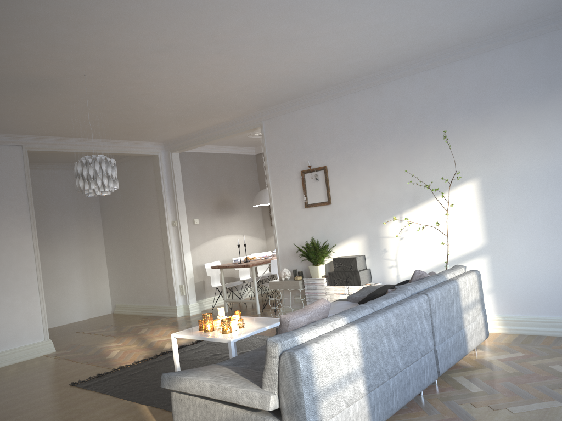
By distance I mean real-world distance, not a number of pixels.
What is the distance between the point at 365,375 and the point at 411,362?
1.84 feet

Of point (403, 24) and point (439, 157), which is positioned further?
point (439, 157)

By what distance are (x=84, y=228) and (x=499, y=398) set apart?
298 inches

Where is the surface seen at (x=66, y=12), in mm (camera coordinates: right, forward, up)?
(-1355, 3069, 1300)

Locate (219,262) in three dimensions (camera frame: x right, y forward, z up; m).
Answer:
(-1.04, 8.17, -0.75)

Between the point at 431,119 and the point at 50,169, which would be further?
the point at 50,169

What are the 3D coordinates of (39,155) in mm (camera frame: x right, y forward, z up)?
(-3753, 7572, 978)

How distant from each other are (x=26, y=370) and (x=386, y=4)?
17.2 feet

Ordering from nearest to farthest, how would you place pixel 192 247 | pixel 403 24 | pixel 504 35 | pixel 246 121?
pixel 403 24 → pixel 504 35 → pixel 246 121 → pixel 192 247

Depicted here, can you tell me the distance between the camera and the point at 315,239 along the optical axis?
19.8 ft

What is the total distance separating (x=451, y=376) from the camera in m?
3.65

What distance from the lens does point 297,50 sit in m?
4.27

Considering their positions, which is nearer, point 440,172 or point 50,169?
point 440,172

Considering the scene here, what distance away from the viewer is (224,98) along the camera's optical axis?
5568 millimetres

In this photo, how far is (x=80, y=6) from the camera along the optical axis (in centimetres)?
302

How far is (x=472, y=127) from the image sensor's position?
4.72m

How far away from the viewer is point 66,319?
838 cm

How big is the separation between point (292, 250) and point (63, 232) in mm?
4511

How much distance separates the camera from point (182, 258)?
7769 millimetres

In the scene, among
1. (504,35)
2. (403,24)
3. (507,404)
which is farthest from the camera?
(504,35)

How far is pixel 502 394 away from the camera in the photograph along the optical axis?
322 cm

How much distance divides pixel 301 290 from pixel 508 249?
2.59 metres

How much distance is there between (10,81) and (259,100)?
104 inches
